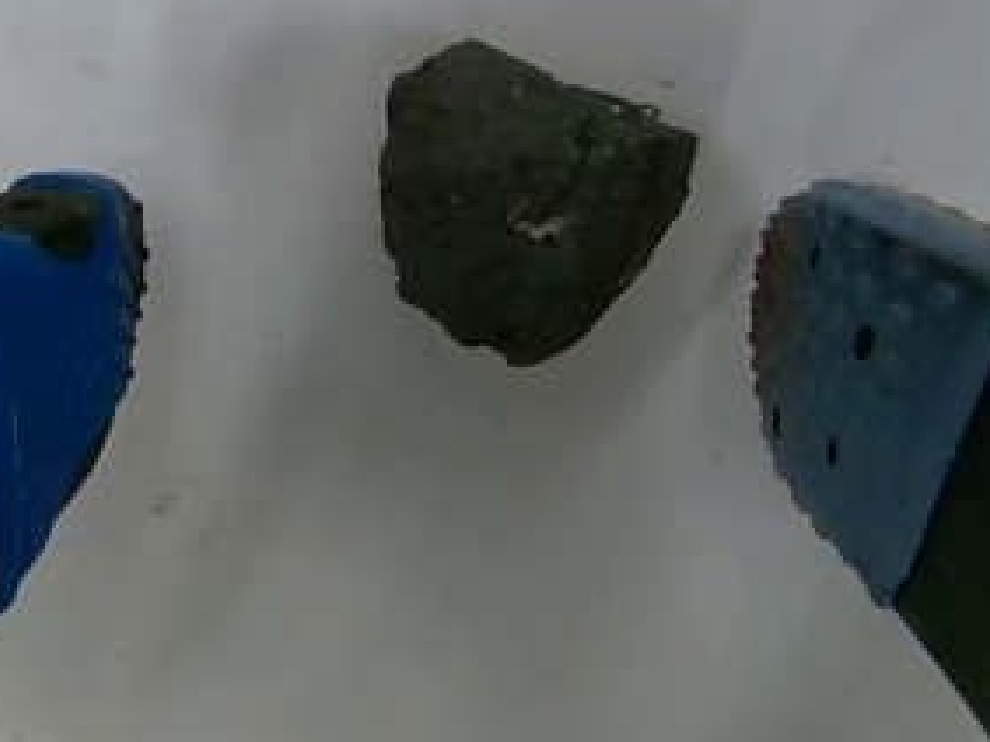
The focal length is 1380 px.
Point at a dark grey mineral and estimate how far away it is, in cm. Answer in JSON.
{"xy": [536, 190], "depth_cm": 10.5}
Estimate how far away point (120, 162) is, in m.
0.125
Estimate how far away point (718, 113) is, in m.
0.118
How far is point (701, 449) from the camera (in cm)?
13.2
